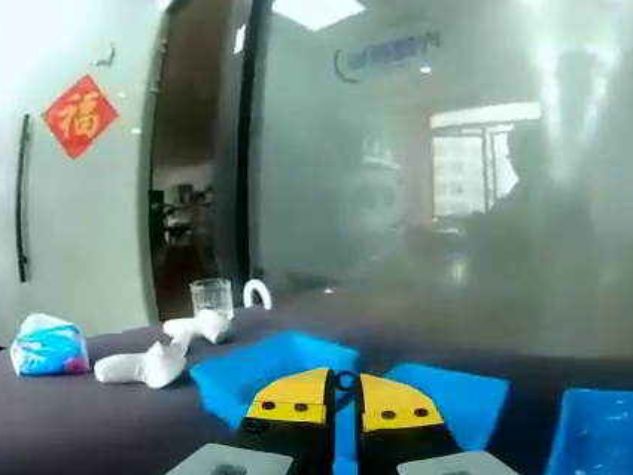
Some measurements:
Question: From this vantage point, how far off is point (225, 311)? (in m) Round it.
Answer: Roughly 0.58 meters.

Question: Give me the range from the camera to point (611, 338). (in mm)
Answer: Roughly 294 millimeters.

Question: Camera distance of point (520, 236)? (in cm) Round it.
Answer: Roughly 39 centimeters.

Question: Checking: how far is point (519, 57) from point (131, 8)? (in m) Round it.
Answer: Roughly 1.88 meters.

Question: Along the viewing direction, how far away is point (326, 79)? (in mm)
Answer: Roughly 607 millimeters.

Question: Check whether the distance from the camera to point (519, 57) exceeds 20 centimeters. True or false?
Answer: True.

